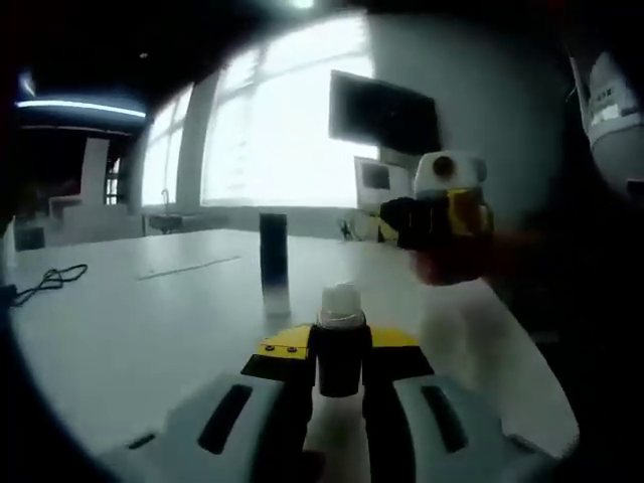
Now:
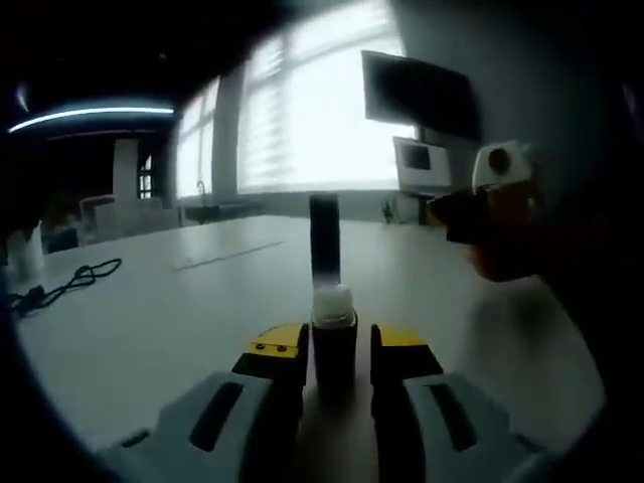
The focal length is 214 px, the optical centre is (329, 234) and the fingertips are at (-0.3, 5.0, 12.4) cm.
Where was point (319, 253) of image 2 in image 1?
[269, 268]
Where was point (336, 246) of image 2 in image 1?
[284, 261]
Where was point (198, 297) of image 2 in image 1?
[164, 307]
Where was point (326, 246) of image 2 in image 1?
[276, 261]
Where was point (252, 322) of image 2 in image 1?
[218, 334]
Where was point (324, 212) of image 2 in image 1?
[275, 232]
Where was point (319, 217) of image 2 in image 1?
[270, 237]
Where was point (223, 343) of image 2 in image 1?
[192, 354]
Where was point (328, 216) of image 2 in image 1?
[279, 236]
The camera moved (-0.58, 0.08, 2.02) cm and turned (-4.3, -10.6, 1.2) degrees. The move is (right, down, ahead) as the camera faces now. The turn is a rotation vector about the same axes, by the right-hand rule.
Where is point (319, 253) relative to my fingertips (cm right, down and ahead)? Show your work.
Same point in image 1: (269, 268)
Lens distortion: small
Corrected for the turn = (269, 268) rotated by (4.3, 10.6, -1.2) degrees = (311, 252)
Parallax in x = 311 - 319 = -8 px, too small to triangulate
Depth: about 22.3 cm
Right of the camera = (x - centre x) * depth / focal length = (319 - 329) * 22.3 / 214 = -1.0 cm
Down from the camera = (y - centre y) * depth / focal length = (253 - 234) * 22.3 / 214 = 2.0 cm
Offset = (right, down, depth) - fingertips = (-1.0, 2.0, 22.3) - (-0.3, 5.0, 12.4) = (-0.7, -3.0, 9.9) cm
Between the fingers? no
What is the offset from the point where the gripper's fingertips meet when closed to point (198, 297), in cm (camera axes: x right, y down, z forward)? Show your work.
Same point in image 1: (164, 307)
Lens distortion: too large to triangulate
Depth: about 26.1 cm
Right of the camera: about -19.2 cm
Down from the camera: about 9.3 cm
Offset = (right, down, depth) - fingertips = (-19.2, 9.3, 26.1) - (-0.3, 5.0, 12.4) = (-18.9, 4.3, 13.7) cm
Between the fingers? no
